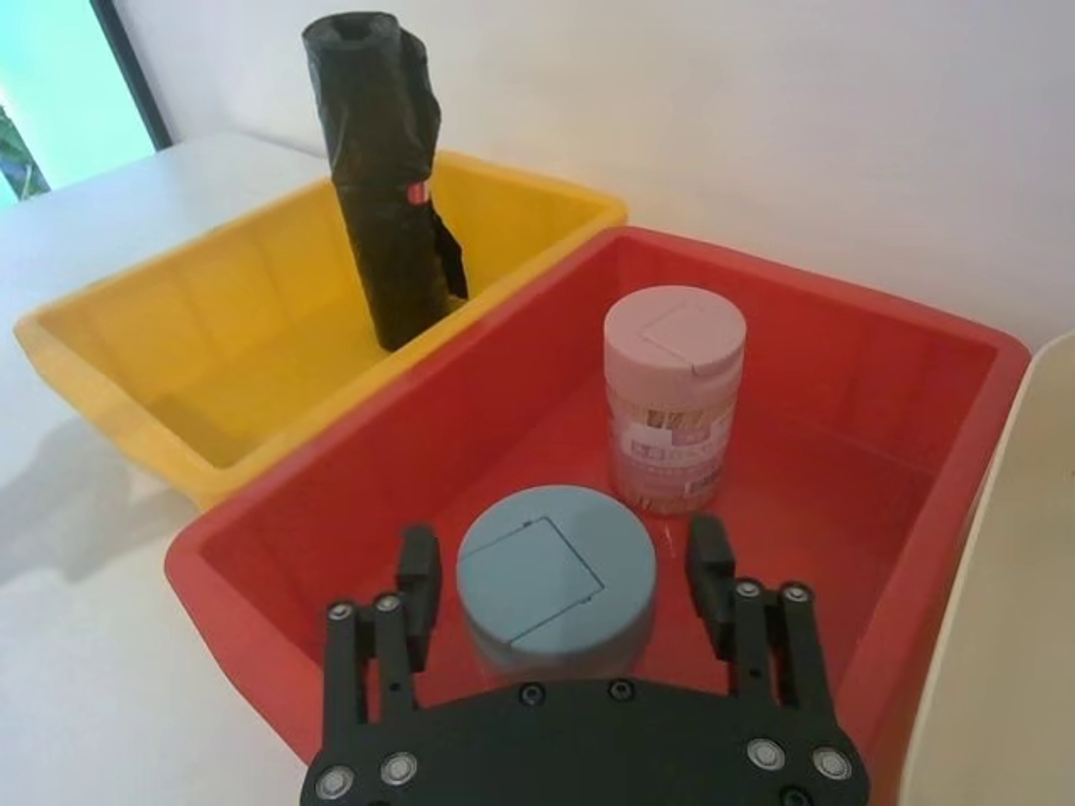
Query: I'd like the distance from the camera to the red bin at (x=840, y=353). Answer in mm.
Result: It's roughly 266 mm from the lens.
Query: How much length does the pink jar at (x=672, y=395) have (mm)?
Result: It comes to about 89 mm.
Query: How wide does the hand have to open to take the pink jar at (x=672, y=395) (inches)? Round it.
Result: Around 2 in, I'd say.
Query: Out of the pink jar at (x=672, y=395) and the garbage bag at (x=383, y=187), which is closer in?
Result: The pink jar, I think.
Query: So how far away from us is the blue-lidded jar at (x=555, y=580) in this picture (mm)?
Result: About 157 mm from the camera.
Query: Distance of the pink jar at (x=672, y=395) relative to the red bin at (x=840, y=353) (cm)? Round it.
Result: ~9 cm
